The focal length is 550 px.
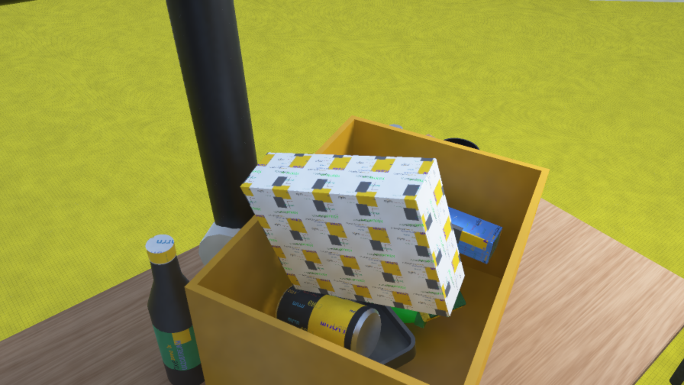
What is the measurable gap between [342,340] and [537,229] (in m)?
0.500

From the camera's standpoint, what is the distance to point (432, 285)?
58.1 centimetres

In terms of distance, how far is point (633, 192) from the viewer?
2.127m

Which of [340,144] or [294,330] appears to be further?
[340,144]

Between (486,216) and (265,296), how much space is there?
1.149 feet

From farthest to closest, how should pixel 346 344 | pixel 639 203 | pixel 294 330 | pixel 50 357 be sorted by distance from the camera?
pixel 639 203
pixel 50 357
pixel 346 344
pixel 294 330

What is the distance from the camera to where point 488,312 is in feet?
2.744

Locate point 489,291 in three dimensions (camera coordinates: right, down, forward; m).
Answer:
(0.231, 0.155, 0.869)

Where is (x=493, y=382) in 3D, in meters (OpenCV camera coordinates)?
(0.204, 0.255, 0.745)

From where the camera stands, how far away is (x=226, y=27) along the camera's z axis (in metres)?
0.607

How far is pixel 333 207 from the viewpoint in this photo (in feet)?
1.847

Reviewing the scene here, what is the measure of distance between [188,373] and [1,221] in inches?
60.97

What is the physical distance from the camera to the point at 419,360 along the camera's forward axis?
30.15 inches

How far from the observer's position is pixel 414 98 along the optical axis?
2.671 meters

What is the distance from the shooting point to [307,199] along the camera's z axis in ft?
1.879

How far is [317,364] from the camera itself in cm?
53.9

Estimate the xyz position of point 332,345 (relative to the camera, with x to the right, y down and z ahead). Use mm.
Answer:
(-9, 144, 521)

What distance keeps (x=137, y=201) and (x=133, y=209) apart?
0.156 ft

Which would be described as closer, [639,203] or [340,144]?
[340,144]

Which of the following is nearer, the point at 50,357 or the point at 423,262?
the point at 423,262

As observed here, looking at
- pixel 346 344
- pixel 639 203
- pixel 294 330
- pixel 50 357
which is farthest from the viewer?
pixel 639 203

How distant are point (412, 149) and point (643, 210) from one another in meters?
1.580

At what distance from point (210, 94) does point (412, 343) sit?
39.1 centimetres
